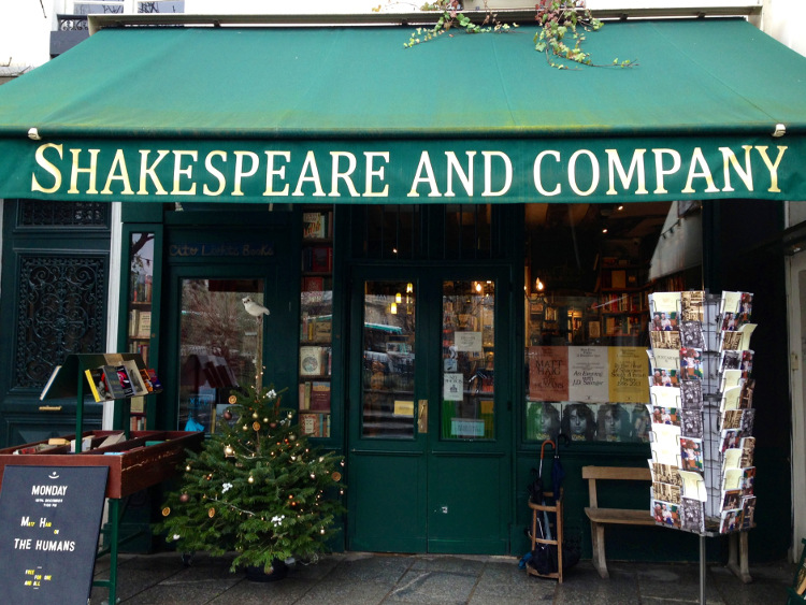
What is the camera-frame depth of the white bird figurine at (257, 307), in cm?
640.6
